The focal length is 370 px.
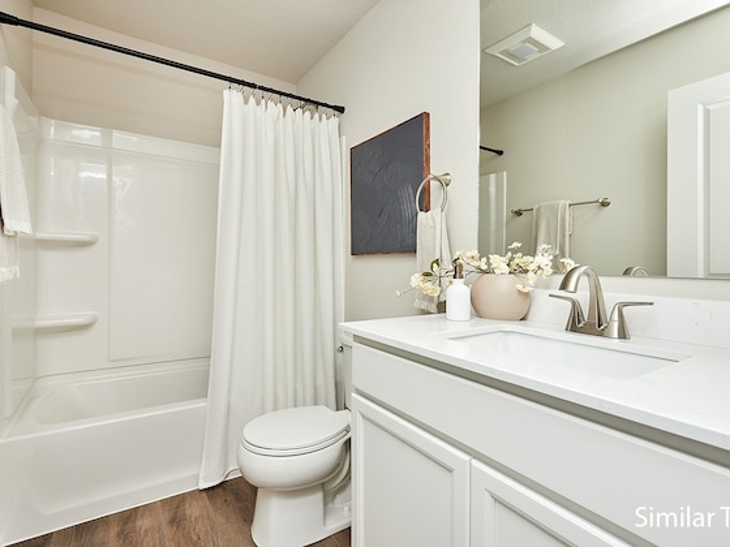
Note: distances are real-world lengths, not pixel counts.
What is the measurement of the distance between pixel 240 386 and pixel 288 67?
2167mm

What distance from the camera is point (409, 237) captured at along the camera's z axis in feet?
5.66

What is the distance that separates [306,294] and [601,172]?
1461 mm

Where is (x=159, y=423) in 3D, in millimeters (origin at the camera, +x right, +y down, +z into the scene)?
(-950, 697, 1709)

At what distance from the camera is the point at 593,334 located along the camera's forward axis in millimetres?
1007

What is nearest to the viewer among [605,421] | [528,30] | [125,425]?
[605,421]

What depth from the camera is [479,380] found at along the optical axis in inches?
29.8

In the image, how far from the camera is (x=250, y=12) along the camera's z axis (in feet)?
6.62

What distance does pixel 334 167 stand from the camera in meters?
2.18

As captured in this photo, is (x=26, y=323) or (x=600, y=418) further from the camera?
(x=26, y=323)

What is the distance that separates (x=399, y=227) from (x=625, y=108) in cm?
96

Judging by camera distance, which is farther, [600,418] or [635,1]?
[635,1]

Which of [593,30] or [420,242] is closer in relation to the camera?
[593,30]

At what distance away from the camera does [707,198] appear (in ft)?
2.93

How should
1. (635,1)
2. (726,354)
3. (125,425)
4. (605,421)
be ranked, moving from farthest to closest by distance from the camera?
(125,425) → (635,1) → (726,354) → (605,421)

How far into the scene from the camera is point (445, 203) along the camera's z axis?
1514 mm

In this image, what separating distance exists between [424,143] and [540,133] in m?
0.51

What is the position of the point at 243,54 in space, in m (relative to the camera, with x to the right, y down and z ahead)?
(-0.81, -1.46, 2.46)

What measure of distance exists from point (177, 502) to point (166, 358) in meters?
0.87

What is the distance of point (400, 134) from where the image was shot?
5.84 feet

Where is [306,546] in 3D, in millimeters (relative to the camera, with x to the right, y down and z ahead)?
(-225, 1061, 1440)

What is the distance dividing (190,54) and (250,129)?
108 centimetres

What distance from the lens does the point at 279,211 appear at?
2.02m
